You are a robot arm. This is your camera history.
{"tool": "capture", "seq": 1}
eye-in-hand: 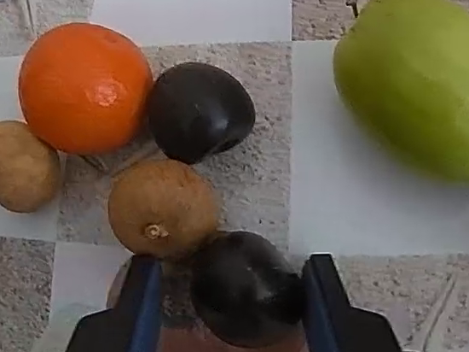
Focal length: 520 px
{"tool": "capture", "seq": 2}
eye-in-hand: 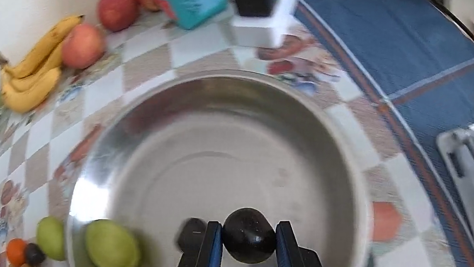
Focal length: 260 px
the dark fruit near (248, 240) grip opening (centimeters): 2.4
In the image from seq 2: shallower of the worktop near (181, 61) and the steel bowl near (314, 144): steel bowl
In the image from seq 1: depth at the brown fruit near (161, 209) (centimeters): 12.1
